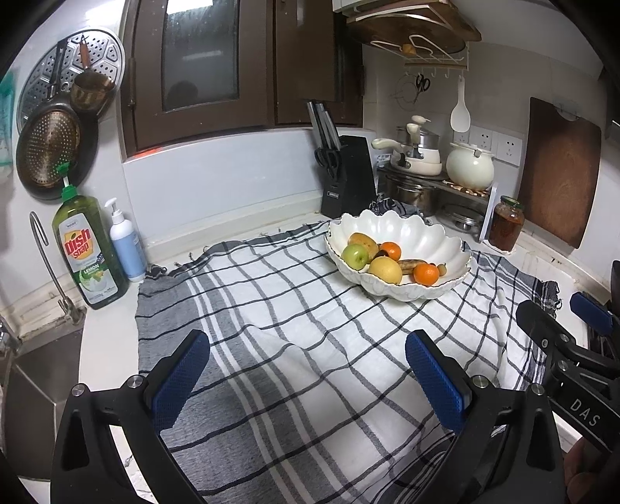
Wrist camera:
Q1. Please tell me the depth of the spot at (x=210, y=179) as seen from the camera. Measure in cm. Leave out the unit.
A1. 50.7

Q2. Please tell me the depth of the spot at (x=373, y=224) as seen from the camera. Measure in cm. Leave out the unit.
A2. 53.1

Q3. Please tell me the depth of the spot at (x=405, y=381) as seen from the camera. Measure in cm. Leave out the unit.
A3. 25.5

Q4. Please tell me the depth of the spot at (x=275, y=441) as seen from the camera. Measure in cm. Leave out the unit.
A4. 19.8

